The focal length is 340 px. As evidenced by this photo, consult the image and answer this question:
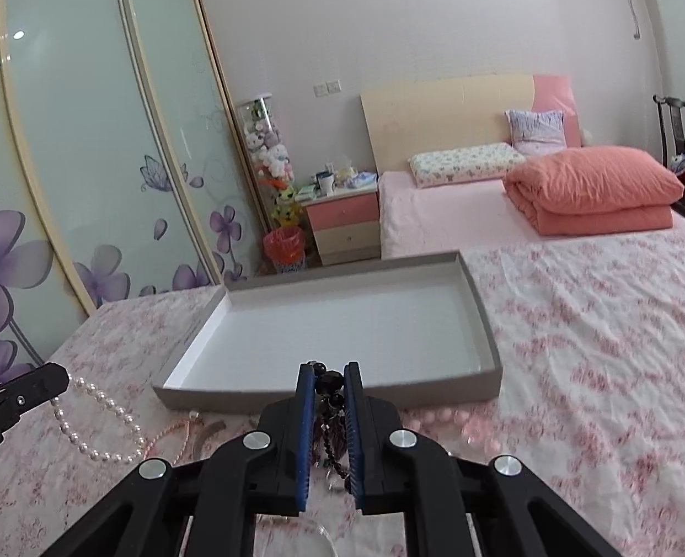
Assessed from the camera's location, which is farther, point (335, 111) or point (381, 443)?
point (335, 111)

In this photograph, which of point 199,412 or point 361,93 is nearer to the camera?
point 199,412

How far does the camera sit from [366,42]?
181.6cm

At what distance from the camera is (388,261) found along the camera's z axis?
42.6 centimetres

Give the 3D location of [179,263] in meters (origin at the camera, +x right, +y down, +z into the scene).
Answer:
(-0.773, -0.075, 1.490)

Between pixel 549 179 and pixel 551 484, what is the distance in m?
1.11

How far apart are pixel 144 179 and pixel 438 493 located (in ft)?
5.24

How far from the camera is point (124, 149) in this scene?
3.822 ft

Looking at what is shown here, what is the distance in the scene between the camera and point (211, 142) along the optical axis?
184.5cm

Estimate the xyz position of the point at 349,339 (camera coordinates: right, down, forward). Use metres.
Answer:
(0.007, 0.064, 0.354)

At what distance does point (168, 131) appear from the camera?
1.44 metres

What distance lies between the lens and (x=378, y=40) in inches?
70.84

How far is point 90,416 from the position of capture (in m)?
0.31

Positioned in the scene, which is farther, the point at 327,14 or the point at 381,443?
the point at 327,14

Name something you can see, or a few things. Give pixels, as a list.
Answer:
- strand (98, 427)
- dark bead bracelet (330, 405)

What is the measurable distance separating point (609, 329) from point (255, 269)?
7.043 feet

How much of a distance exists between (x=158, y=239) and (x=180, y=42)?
4.193 ft

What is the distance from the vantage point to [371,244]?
2.11 meters
